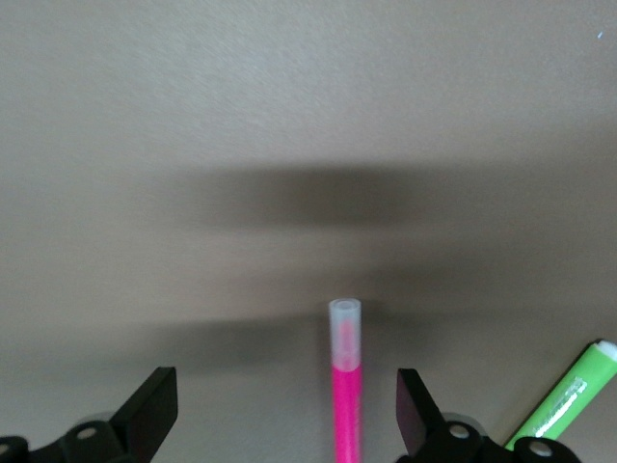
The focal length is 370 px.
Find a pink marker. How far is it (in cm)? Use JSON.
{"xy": [343, 309], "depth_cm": 19.3}
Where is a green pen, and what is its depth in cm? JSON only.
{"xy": [594, 368], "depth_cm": 19.8}
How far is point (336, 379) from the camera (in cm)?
20.5
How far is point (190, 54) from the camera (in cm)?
16.1
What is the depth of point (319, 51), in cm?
16.1
